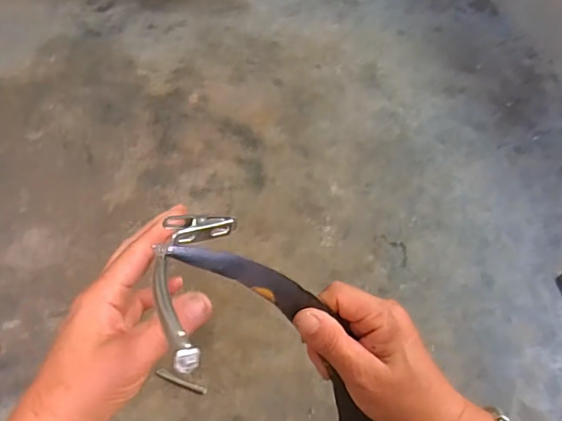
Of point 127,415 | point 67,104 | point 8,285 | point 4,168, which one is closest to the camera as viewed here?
point 127,415

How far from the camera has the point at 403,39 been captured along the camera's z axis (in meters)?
1.15

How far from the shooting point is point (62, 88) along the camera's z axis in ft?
3.23

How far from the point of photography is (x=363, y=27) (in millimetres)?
1166

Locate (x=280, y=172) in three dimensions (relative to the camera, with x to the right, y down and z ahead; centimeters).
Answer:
(-0.1, -7.4, 89.6)

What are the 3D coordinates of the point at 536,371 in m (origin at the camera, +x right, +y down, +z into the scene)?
(0.389, 0.244, 0.704)

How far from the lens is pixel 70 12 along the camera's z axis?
112.4 cm

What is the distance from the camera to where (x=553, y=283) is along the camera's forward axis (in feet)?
2.62

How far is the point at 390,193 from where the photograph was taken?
0.88 metres

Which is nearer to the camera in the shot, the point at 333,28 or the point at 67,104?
the point at 67,104

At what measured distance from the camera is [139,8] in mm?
1164

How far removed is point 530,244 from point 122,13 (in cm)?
105.7

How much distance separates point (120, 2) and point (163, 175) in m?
0.58

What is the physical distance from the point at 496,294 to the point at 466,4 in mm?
860

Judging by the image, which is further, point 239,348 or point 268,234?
point 268,234

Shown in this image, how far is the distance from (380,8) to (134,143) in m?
0.74

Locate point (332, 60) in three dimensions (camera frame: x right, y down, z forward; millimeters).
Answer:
(121, -354, 1093)

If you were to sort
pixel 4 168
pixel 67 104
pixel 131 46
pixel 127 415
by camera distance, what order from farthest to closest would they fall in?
pixel 131 46
pixel 67 104
pixel 4 168
pixel 127 415

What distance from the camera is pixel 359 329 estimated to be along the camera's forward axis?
0.982 ft

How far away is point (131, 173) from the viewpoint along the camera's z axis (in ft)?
2.86

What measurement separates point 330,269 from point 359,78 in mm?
497

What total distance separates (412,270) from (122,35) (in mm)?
839

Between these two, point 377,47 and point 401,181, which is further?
point 377,47
